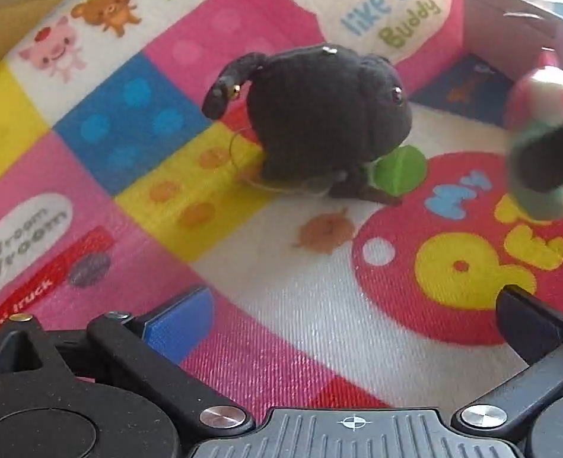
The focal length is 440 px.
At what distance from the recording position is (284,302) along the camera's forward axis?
19.5 centimetres

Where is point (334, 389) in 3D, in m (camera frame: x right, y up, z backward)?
(0.018, -0.060, -0.157)

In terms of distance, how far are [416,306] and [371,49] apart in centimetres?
25.9

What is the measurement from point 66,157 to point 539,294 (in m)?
0.322

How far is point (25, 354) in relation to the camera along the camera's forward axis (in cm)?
8.9

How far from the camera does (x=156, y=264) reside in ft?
0.756

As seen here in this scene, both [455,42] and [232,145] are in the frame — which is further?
[455,42]

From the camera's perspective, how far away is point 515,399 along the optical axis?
0.210 ft

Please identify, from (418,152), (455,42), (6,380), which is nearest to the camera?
(6,380)

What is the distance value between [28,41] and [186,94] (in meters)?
0.172

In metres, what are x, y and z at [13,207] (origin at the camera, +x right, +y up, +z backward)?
(-0.205, 0.010, -0.294)

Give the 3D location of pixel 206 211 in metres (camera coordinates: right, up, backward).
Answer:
(-0.044, 0.010, -0.257)

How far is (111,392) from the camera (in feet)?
0.230

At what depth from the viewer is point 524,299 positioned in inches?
4.42

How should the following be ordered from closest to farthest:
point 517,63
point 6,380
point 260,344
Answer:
point 6,380, point 260,344, point 517,63

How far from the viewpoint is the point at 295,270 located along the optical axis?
20.7 centimetres

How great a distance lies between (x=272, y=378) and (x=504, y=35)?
29.5 cm

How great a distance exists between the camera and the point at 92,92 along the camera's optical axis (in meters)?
0.326

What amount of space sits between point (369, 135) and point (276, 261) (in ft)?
0.260

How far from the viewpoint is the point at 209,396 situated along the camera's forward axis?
0.073 meters

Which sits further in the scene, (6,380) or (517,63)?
(517,63)

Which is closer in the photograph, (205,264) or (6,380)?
(6,380)

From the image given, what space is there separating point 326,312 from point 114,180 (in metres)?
0.193
